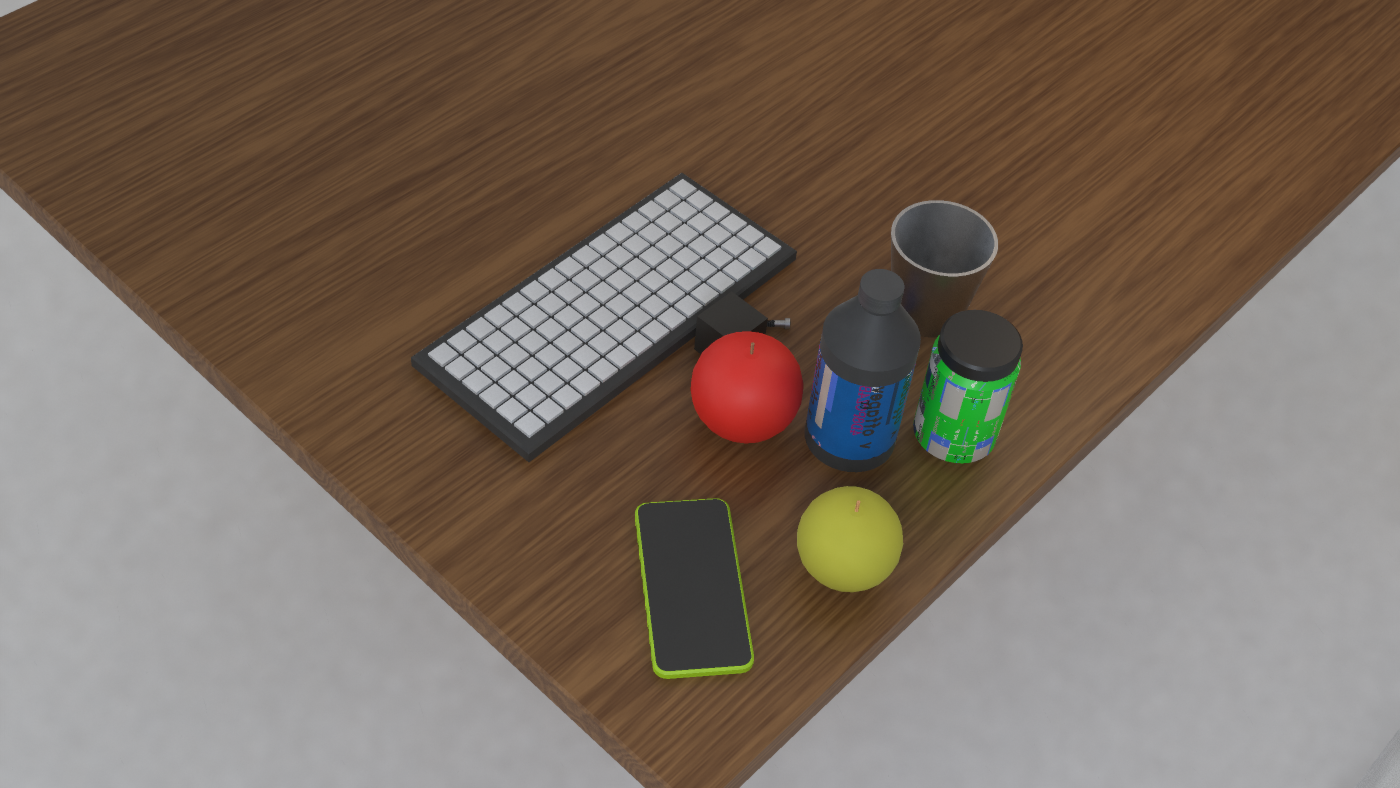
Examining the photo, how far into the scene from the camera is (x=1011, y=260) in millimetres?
1359

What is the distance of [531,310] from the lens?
1266mm

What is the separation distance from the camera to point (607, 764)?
1.723 meters

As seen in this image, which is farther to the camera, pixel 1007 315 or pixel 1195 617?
pixel 1195 617

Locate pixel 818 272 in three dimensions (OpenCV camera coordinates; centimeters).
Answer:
(9.7, -10.0, 133.6)

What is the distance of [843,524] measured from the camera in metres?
1.093

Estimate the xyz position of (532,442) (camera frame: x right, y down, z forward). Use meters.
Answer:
(-0.122, 0.035, 1.186)

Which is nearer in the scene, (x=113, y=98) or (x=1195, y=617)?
(x=113, y=98)

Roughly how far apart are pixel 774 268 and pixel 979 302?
6.69 inches

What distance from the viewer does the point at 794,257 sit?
1.336 meters

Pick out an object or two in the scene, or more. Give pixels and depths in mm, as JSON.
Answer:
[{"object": "keyboard", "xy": [600, 315], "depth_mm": 1267}, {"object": "bottle", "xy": [862, 376], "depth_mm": 1123}]

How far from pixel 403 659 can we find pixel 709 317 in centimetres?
72.9

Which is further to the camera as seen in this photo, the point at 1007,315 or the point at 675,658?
the point at 1007,315

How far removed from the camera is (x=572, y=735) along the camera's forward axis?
1742mm

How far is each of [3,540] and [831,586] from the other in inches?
45.50

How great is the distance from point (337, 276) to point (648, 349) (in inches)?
10.30

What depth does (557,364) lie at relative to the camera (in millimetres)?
1236

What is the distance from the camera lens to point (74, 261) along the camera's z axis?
2137 millimetres
